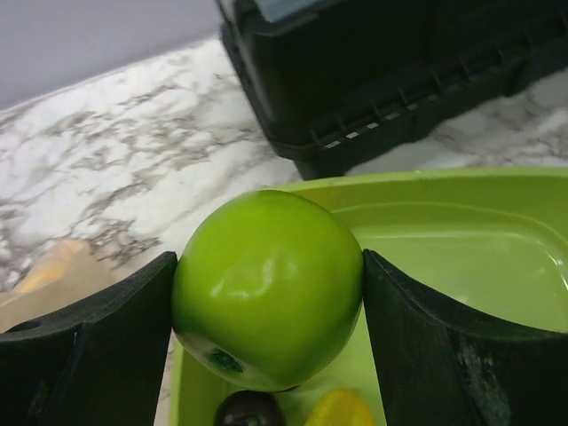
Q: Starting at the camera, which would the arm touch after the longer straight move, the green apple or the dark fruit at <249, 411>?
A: The dark fruit
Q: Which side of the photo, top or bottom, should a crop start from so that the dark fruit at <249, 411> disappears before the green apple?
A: Bottom
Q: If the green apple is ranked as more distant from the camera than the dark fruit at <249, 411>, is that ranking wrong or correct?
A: Wrong
